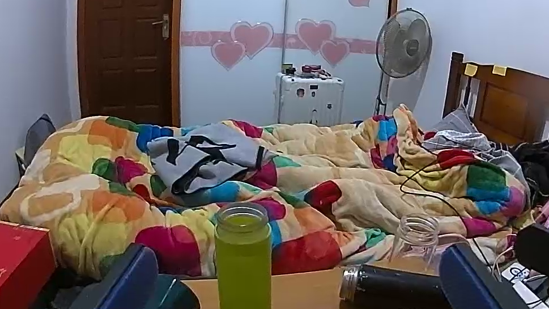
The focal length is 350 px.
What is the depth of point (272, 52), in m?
2.30
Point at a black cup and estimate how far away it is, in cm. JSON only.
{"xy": [392, 291], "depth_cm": 43.2}
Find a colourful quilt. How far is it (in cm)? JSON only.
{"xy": [284, 176], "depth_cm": 99.0}
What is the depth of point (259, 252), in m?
0.35
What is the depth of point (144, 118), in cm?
274.5
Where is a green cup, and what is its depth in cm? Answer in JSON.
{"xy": [242, 273], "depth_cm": 34.8}
